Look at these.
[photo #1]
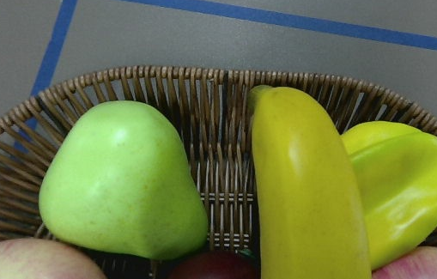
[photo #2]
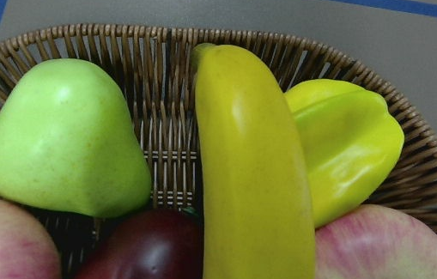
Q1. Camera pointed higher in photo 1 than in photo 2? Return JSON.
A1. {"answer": "yes"}

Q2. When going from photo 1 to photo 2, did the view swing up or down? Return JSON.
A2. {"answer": "down"}

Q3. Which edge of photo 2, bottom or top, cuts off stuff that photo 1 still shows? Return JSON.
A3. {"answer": "top"}

